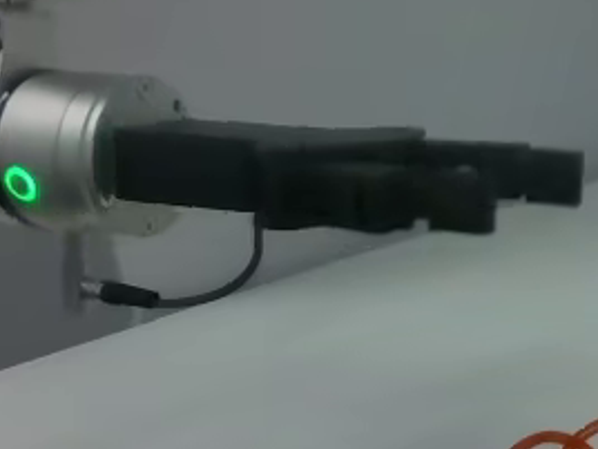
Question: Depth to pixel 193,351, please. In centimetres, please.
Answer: About 79.8 centimetres

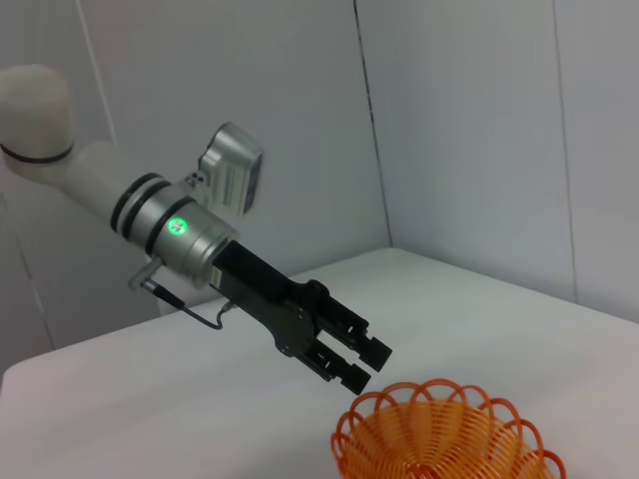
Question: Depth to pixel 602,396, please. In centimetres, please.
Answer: About 47.5 centimetres

